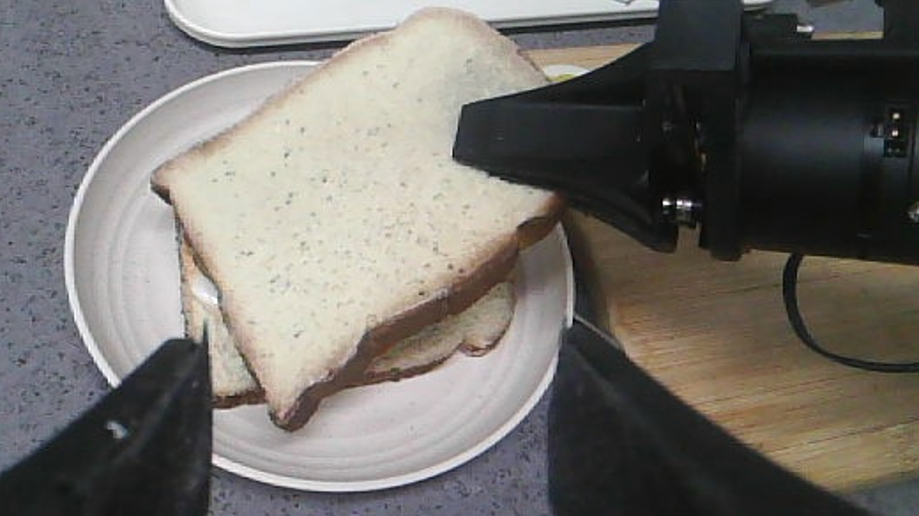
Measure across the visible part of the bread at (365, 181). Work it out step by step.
Real size ~ 10.4 cm
Opposite edges: (301, 80), (450, 314)
Size in pixels = sqrt((450 - 301)**2 + (314 - 80)**2) = 277 px
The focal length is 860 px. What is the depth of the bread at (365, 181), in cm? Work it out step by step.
Distance = focal length * real size / size in pixels = 860 * 10.4 / 277 = 32.3 cm
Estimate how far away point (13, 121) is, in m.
0.383
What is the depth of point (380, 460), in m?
0.306
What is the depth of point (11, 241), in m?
0.346
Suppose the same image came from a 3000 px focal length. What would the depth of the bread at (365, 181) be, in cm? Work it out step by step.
Distance = focal length * real size / size in pixels = 3000 * 10.4 / 277 = 112.6 cm
